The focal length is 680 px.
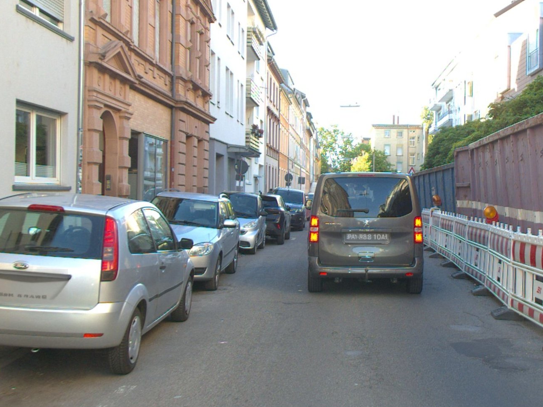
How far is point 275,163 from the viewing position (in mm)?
56324

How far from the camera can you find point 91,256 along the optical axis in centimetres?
572

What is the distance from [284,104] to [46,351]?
58.3 metres

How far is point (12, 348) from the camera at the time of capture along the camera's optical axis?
214 inches

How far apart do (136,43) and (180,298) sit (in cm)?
1210

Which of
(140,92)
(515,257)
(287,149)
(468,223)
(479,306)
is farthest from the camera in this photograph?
(287,149)

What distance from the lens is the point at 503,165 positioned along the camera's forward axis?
10884mm

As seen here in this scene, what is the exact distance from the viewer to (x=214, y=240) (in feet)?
36.9

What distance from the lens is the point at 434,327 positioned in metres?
7.92

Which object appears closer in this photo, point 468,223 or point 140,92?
point 468,223

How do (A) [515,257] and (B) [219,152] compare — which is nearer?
(A) [515,257]

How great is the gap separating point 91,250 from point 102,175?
36.5ft

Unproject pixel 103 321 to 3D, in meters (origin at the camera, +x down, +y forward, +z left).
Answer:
(0.91, 5.61, 1.35)

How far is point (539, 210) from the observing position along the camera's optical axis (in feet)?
29.2

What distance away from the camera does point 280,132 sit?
200 feet

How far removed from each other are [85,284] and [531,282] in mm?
5259

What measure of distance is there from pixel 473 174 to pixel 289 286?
5.35m

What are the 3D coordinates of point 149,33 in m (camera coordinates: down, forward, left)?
(-4.58, 19.36, 3.42)

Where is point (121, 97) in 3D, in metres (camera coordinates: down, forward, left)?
(-2.46, 16.72, 3.61)

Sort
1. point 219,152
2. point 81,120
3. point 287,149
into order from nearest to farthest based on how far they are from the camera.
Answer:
point 81,120
point 219,152
point 287,149

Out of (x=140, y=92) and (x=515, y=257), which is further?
(x=140, y=92)

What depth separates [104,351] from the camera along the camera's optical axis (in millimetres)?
6071

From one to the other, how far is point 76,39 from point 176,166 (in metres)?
8.00
